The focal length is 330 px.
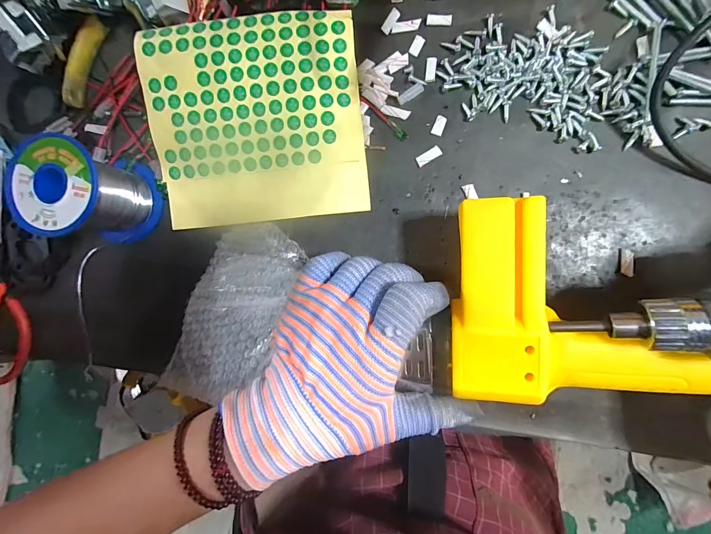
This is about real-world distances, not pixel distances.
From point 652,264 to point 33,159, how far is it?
0.412m

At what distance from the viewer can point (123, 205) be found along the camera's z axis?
240mm

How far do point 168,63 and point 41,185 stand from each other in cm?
11.8

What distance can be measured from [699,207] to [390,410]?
0.771 ft

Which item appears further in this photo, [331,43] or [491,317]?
[331,43]

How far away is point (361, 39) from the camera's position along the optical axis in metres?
0.240

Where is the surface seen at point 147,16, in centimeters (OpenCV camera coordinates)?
(-15.1, -18.3, 23.7)

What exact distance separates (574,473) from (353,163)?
1.175 metres

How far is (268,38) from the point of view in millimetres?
226

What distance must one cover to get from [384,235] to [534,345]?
0.116 m

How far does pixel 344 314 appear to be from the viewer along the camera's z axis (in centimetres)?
18.0

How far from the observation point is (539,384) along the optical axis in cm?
17.7

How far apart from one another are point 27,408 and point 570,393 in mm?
1791

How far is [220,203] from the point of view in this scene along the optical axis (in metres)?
0.252

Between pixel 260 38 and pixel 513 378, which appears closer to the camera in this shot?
pixel 513 378

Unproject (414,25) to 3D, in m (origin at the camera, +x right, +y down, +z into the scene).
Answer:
(0.043, -0.174, 0.237)

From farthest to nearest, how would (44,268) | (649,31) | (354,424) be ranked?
(44,268), (649,31), (354,424)

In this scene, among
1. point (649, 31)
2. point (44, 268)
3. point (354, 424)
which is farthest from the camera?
point (44, 268)

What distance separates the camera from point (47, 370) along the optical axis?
1207 mm

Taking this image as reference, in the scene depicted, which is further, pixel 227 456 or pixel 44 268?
pixel 44 268

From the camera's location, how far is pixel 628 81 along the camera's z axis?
21.9 centimetres

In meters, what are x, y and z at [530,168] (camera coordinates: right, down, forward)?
(0.120, -0.068, 0.228)

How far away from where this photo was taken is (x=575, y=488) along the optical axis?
966 mm
